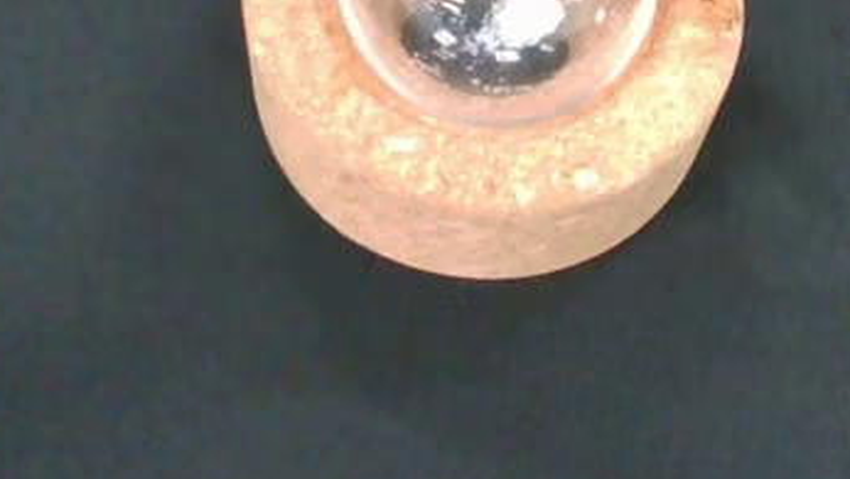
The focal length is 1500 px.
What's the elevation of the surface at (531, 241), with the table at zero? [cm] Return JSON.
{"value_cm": 1.5}
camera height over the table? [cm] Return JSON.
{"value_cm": 22.8}
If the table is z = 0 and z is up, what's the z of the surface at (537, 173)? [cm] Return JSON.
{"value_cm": 2.8}
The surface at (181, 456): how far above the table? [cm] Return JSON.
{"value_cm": 0.0}
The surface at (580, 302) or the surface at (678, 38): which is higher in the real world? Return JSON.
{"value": "surface at (678, 38)"}
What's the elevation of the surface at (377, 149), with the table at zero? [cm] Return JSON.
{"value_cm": 2.8}
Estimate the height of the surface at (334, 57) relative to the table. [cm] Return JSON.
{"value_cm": 2.9}
